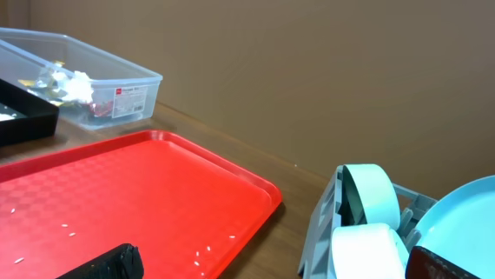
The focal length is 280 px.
- How far from the tips of my gripper is the red tray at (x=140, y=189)? Tell me briefly.
- 36.2cm, roughly.
